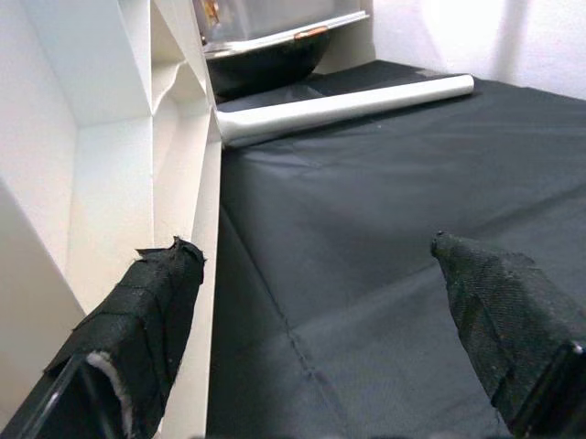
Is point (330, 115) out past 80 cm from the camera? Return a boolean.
false
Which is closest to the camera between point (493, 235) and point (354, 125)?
point (493, 235)
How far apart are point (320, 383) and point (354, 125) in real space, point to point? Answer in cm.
43.9 cm
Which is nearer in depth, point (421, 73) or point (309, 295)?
point (309, 295)
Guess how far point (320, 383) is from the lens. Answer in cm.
21.3 cm
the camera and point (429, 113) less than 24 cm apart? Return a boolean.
false
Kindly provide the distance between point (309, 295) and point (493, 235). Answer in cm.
16.0 cm
